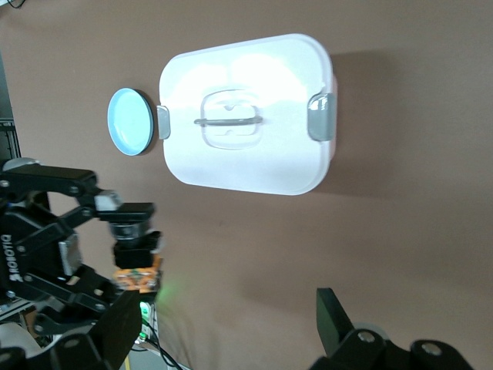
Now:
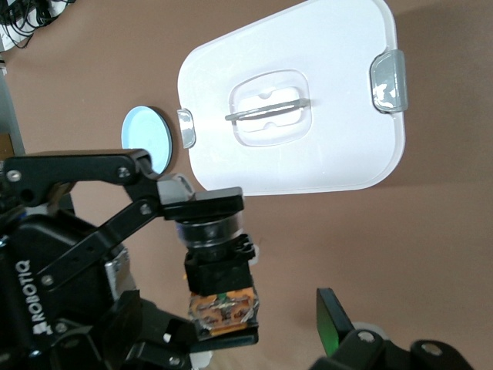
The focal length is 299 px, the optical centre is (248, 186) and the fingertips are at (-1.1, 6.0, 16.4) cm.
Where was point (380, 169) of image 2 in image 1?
[306, 183]
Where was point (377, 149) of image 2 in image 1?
[306, 167]
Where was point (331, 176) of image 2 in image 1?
[271, 182]
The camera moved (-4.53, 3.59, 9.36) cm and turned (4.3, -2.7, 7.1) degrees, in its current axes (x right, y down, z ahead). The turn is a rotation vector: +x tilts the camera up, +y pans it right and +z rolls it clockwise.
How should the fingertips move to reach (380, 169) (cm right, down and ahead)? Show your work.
Same point in image 1: (306, 183)
Lens distortion: small
Corrected for the turn = (306, 183) rotated by (-4.3, 2.7, -7.1) degrees = (321, 197)
Shift in x = 321 - 380 = -59 px
Pixels from centre = 321 - 248 = 73 px
Depth = (focal length * move right - pixels from centre * move ahead) / shift = (299 * (-4.53) - 73 * 9.36) / (-59) = (-1354.47 - 683.28) / (-59) = -2037.75 / (-59) = 34.5 cm
Right of the camera = (x - centre x) * depth / focal length = (380 - 248) * 34.5 / 299 = 15.2 cm
Down from the camera = (y - centre y) * depth / focal length = (169 - 186) * 34.5 / 299 = -2.0 cm
Offset = (right, down, depth) - fingertips = (15.2, -2.0, 34.5) - (-1.1, 6.0, 16.4) = (16.3, -8.0, 18.1) cm
Is that point where the fingertips would close? no
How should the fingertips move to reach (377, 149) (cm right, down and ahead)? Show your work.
Same point in image 1: (306, 167)
Lens distortion: small
Corrected for the turn = (306, 167) rotated by (-4.3, 2.7, -7.1) degrees = (319, 181)
Shift in x = 319 - 377 = -58 px
Pixels from centre = 319 - 248 = 71 px
Depth = (focal length * move right - pixels from centre * move ahead) / shift = (299 * (-4.53) - 71 * 9.36) / (-58) = (-1354.47 - 664.56) / (-58) = -2019.03 / (-58) = 34.8 cm
Right of the camera = (x - centre x) * depth / focal length = (377 - 248) * 34.8 / 299 = 15.0 cm
Down from the camera = (y - centre y) * depth / focal length = (149 - 186) * 34.8 / 299 = -4.3 cm
Offset = (right, down, depth) - fingertips = (15.0, -4.3, 34.8) - (-1.1, 6.0, 16.4) = (16.1, -10.3, 18.4) cm
Is that point where the fingertips would close? no
